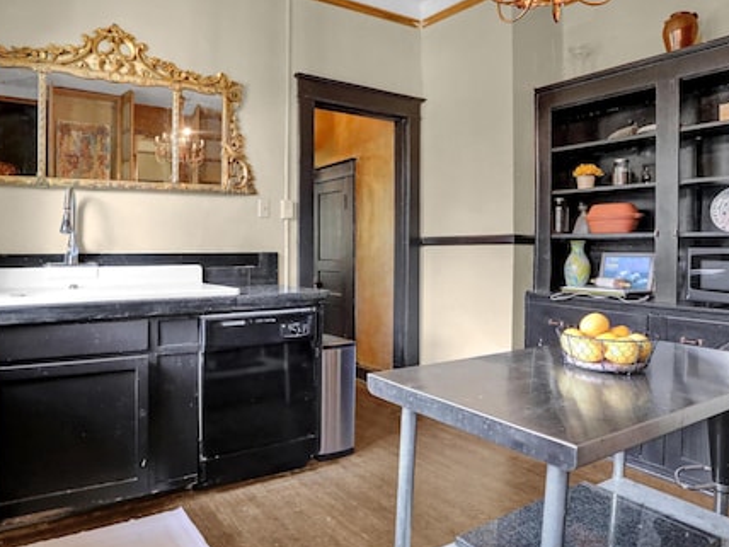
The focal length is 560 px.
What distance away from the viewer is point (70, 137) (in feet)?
9.29

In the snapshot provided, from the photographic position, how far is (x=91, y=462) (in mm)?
2312

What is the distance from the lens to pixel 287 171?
11.8 ft

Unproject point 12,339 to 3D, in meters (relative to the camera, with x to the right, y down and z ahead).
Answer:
(-1.39, 0.26, 2.13)

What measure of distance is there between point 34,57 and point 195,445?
210cm

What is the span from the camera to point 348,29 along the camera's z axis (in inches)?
152

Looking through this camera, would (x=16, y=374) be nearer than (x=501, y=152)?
Yes

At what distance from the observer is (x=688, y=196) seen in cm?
315

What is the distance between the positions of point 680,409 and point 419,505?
1.60 meters

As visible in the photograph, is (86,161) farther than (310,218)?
No

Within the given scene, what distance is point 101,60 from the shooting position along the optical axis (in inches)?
114

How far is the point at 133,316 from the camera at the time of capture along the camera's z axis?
2378 mm

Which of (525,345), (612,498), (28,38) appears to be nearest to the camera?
(612,498)

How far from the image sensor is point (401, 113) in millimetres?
4176

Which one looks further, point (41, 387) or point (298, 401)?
point (298, 401)

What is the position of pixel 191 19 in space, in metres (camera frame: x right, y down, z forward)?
(-1.03, -1.51, 3.20)

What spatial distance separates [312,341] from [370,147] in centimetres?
237

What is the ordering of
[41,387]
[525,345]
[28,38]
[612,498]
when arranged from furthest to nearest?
[525,345] > [28,38] > [41,387] > [612,498]

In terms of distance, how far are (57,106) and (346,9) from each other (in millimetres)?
2071

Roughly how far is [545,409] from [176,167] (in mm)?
2586

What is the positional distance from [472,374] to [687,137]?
2401 millimetres

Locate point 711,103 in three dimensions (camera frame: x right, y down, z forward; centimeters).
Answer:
(189, -94, 314)

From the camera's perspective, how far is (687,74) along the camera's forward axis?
2931mm
